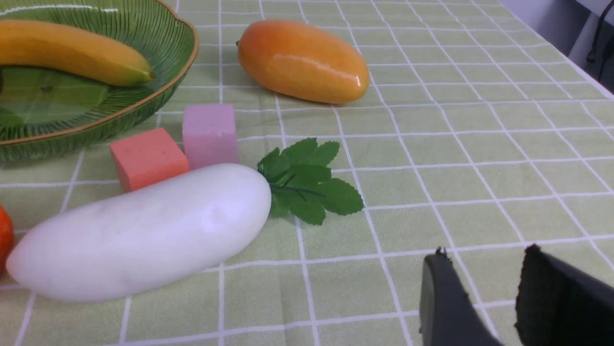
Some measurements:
Tell me how wide the radish is.
Answer: approximately 4.9cm
Now determine: the mango or the radish, which is farther from the camera?
Answer: the mango
Estimate the real-world distance between the mango @ (x=302, y=59) and the radish @ (x=144, y=233).
Answer: approximately 20.7cm
